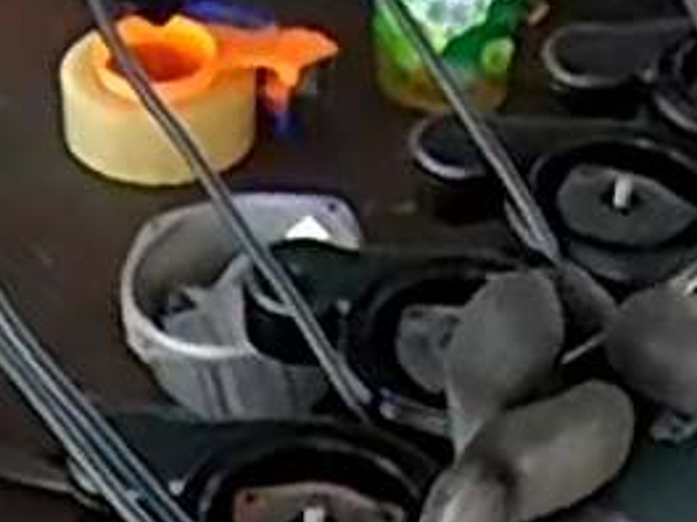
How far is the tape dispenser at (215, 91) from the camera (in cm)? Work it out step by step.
Opposite edges: (61, 57), (336, 55)
True size ≈ 17.1 cm
Size in the image = sqrt((336 - 61)^2 + (57 - 55)^2) = 275 px
Focal length ≈ 1860 px
Distance = focal length * true size / size in the image = 1860 * 17.1 / 275 = 115.7 cm
